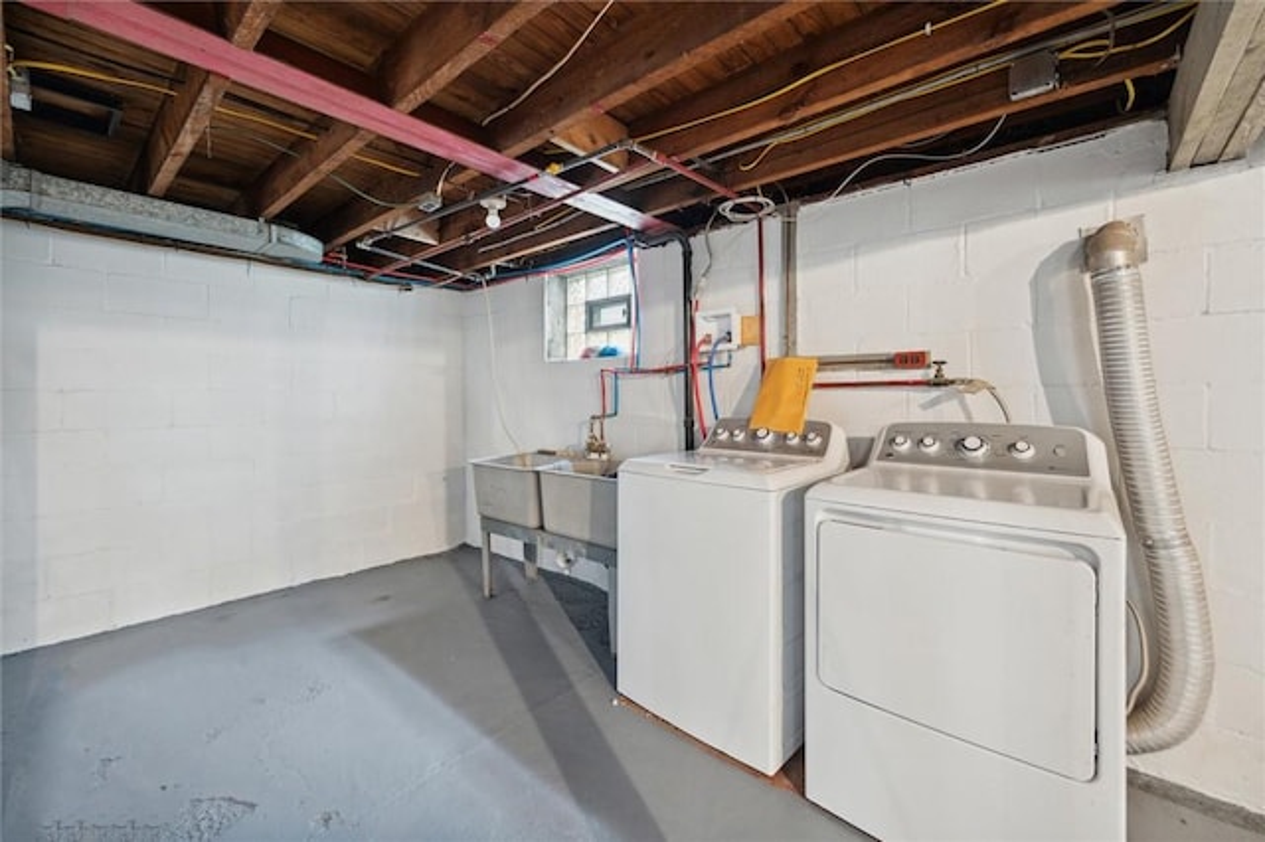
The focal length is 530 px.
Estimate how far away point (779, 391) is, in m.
2.191
